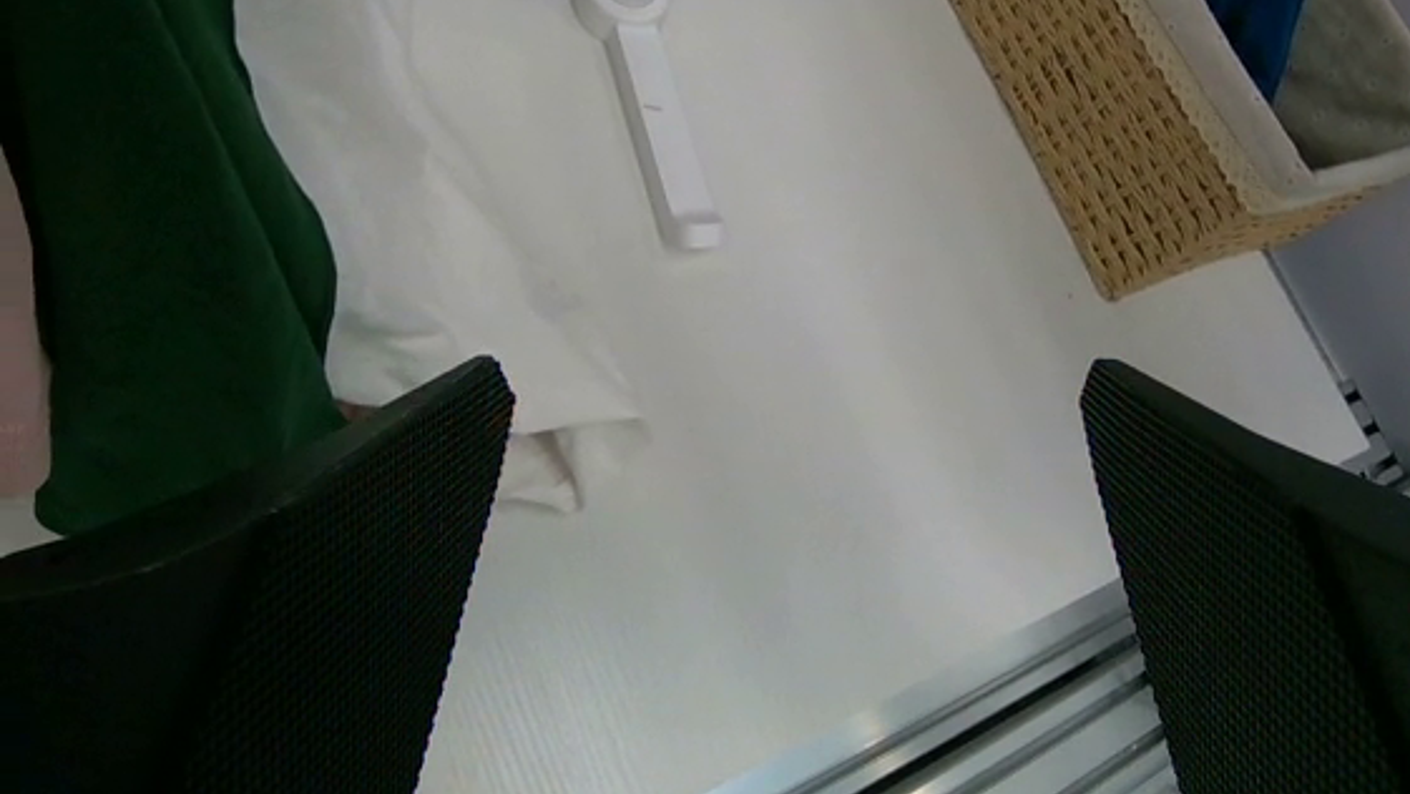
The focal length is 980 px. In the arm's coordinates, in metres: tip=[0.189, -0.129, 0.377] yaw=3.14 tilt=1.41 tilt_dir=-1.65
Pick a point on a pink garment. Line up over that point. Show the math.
Pink garment: at (26, 375)
Spot straight below the gripper: (450, 669)
Error right in the picture: about -0.132 m
Error up in the picture: about 0.031 m
Picture right, in the arm's axes = (cos(yaw), sin(yaw)) = (cos(3.14), sin(3.14)) = (-1.000, 0.002)
Picture up, in the arm's axes = (-sin(yaw), cos(yaw)) = (-0.002, -1.000)
Move = error right * picture right + error up * picture up = -0.132 * (-1.000, 0.002) + 0.031 * (-0.002, -1.000) = (0.132, -0.031) m
Goal = tip + move = (0.189, -0.129) + (0.132, -0.031) = (0.321, -0.160) m
Distance to move = sqrt(0.132^2 + (-0.031)^2) = 0.136 m
Lined up already (within 0.02 m)? 0.136 >= 0.02, so no
